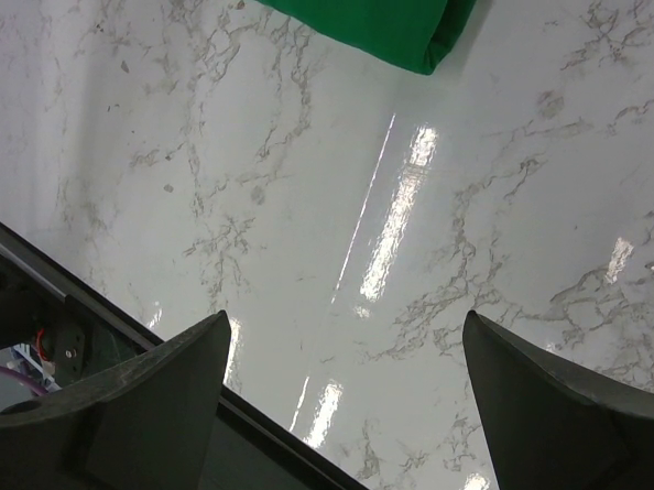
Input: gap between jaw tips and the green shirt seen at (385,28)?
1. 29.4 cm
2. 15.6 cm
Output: 2.
